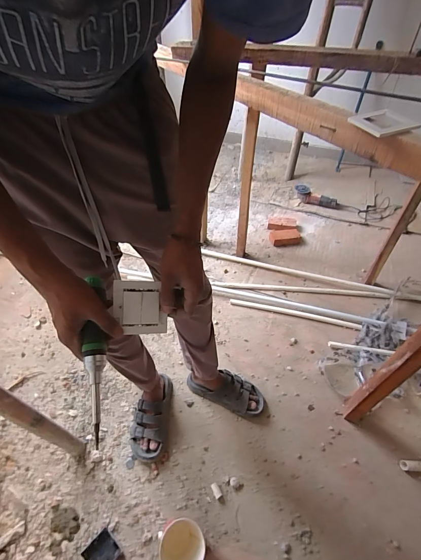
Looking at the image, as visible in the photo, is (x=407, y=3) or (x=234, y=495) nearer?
(x=234, y=495)

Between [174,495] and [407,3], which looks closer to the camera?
[174,495]

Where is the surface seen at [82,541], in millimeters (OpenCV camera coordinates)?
(-334, 681, 764)

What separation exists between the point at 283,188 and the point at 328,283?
34.03 inches

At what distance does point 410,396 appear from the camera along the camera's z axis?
3.368 feet

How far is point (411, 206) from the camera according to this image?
1.033m

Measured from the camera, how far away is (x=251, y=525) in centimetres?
78.5

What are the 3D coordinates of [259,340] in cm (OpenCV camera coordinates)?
(19.8, 24.3, 118.7)

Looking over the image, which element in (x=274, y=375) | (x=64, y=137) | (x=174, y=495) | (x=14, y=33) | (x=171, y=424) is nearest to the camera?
(x=14, y=33)

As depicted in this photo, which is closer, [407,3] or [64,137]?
[64,137]

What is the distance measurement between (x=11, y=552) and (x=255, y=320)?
1.004 m

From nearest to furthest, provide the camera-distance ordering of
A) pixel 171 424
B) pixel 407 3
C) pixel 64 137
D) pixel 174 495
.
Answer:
1. pixel 64 137
2. pixel 174 495
3. pixel 171 424
4. pixel 407 3

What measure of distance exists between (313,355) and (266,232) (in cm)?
76.9

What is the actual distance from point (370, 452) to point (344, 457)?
0.084m

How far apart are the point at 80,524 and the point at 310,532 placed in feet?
2.015

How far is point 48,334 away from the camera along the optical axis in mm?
1215

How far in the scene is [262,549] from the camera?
0.751m

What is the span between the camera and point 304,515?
31.47 inches

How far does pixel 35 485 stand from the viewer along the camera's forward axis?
843 mm

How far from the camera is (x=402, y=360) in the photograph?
694 mm

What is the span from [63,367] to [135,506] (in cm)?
54.4

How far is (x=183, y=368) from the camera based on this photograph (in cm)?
111.5

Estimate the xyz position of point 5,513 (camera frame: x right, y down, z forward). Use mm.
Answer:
(-555, 635, 796)
